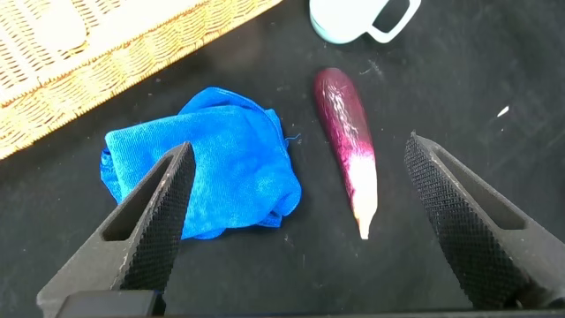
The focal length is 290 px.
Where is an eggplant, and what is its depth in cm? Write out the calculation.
Pixel: (338, 102)
Opposite edges: (326, 69), (375, 211)
Apparent span = sqrt((375 - 326)**2 + (211 - 69)**2) = 150 px
Real span ~ 15.1 cm
Depth = focal length * real span / apparent span = 290 * 15.1 / 150 = 29.2 cm
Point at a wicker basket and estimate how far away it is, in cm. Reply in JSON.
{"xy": [126, 36], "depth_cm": 23.2}
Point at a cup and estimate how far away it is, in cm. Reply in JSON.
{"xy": [342, 18], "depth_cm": 30.1}
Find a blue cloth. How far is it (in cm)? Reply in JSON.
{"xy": [245, 193], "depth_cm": 23.4}
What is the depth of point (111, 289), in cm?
6.2
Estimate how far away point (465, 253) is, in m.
0.084
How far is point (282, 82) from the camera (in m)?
0.311
